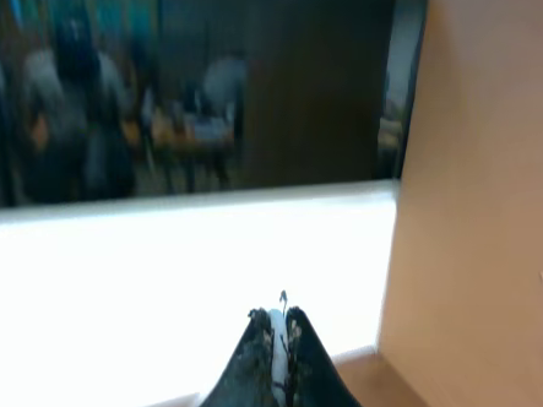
What is the distance between the camera and point (440, 125)?
about 64.1 cm
ok so point (38, 287) and point (438, 387), which one is further away from the camera in this shot
point (438, 387)
depth from camera for point (459, 183)
about 62.3 cm
